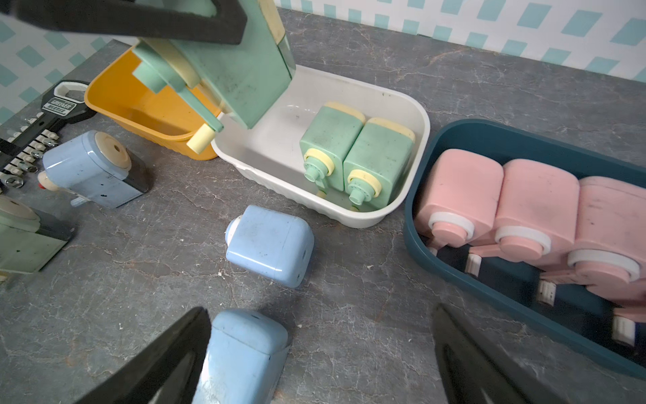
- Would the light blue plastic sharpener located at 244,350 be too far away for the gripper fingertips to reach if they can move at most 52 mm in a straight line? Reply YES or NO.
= YES.
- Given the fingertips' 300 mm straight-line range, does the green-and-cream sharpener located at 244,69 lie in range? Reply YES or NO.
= YES.
